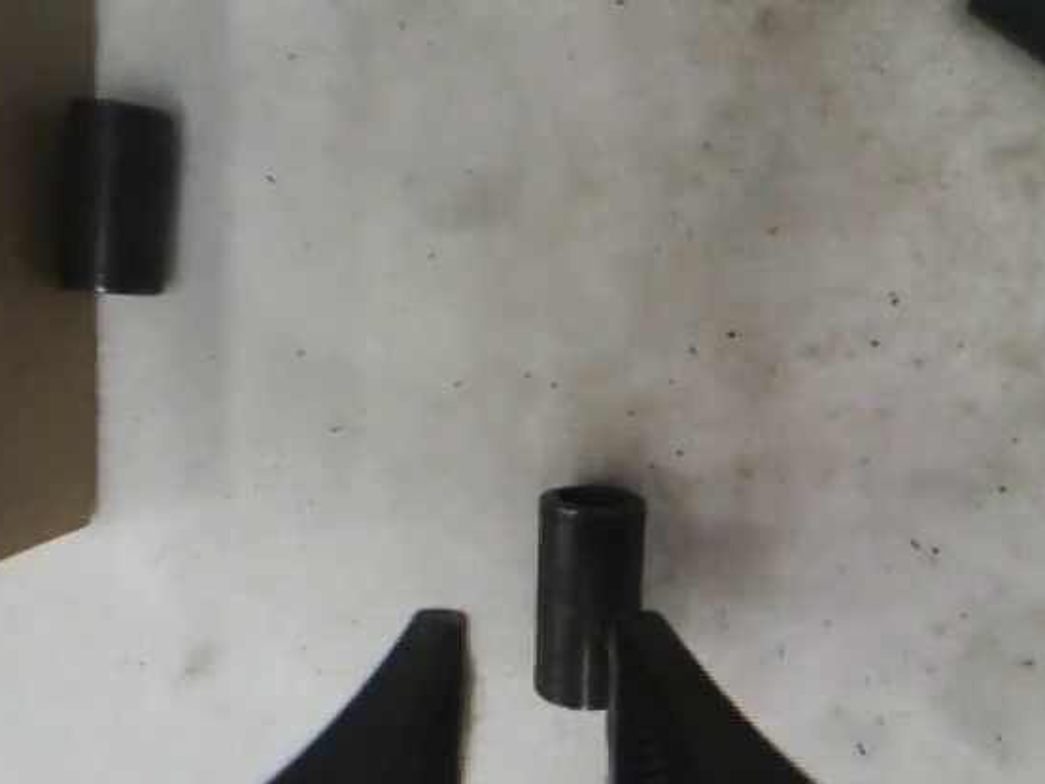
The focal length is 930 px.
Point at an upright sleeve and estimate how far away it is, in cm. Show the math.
Location: (590, 596)
Endpoints: (585, 709), (593, 485)
Apparent size = sqrt((593 - 585)**2 + (709 - 485)**2) = 224 px
Physical size ~ 3.7 cm
Depth = focal length * physical size / apparent size = 930 * 3.7 / 224 = 15.4 cm
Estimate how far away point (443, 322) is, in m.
0.17
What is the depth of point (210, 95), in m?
0.18
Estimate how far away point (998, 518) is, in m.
0.15
